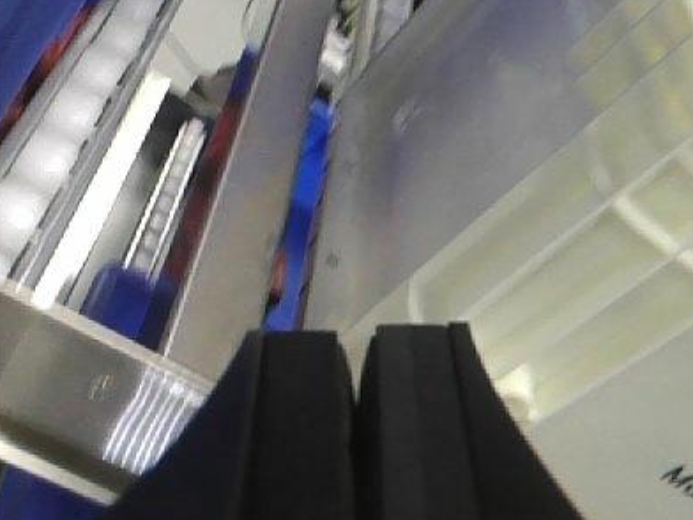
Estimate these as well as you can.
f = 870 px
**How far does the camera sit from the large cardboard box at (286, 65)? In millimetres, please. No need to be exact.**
Large cardboard box not visible

